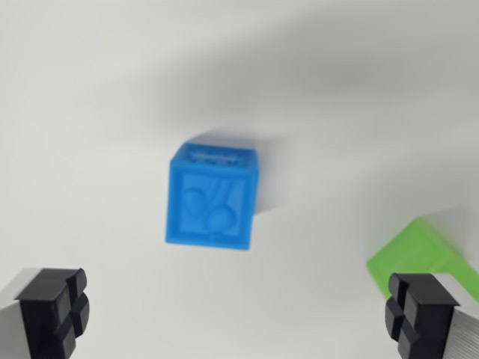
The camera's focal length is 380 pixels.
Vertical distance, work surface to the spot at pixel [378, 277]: 2.4 centimeters
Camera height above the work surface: 26.6 centimeters
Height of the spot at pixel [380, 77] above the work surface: 0.0 centimeters
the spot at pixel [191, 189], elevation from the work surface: 4.9 centimeters
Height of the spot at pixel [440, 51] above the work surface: 0.0 centimeters
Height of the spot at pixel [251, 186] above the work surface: 5.1 centimeters
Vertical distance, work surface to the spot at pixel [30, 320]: 19.2 centimeters
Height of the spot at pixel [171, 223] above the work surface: 5.2 centimeters
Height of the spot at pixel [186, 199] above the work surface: 4.9 centimeters
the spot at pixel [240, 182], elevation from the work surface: 4.9 centimeters
